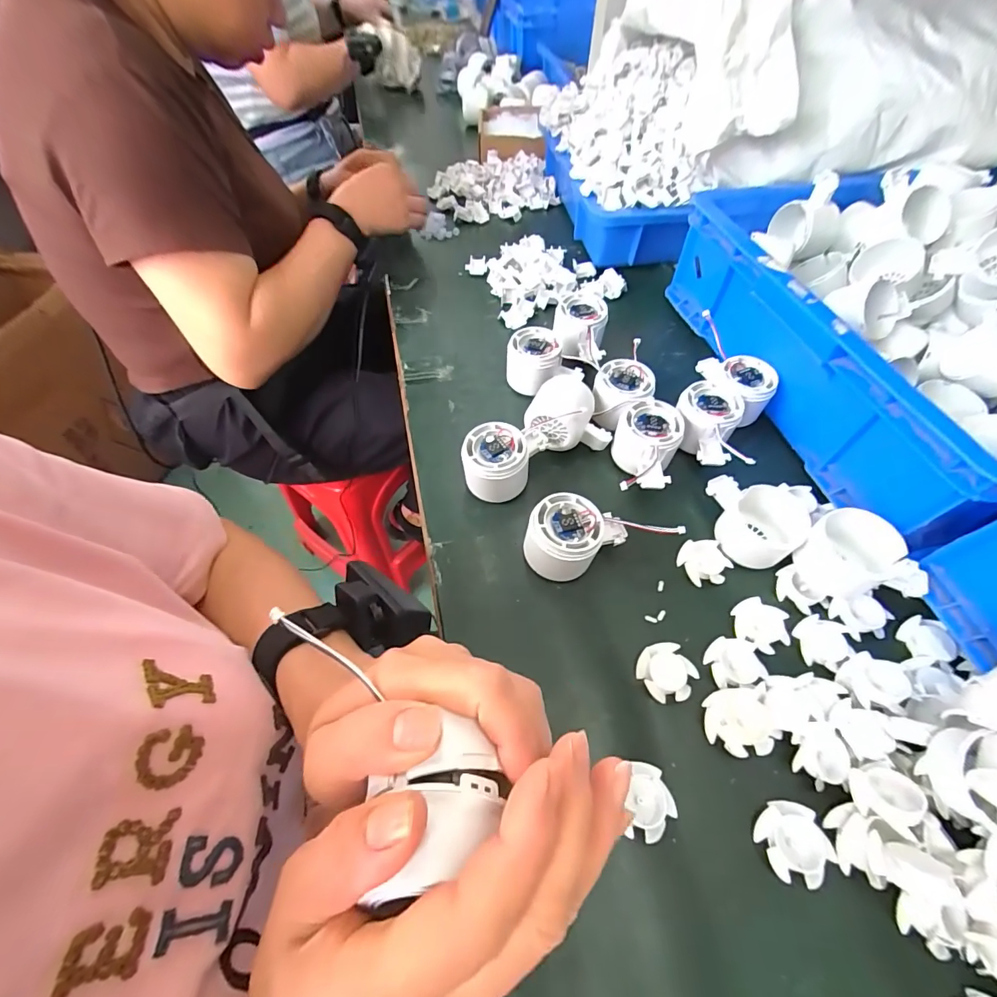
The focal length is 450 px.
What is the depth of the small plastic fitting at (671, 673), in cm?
33.1
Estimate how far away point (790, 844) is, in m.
0.27
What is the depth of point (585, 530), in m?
0.34
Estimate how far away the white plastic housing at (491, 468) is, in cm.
40.7
